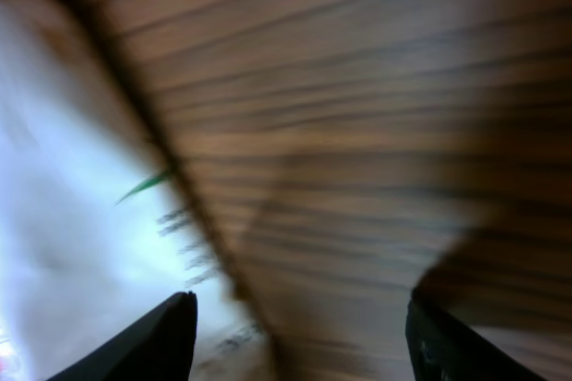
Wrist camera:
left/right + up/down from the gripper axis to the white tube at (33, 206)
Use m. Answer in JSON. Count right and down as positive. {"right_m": -0.095, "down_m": -0.012}
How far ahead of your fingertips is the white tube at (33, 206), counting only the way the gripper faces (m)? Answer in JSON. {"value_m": 0.036}
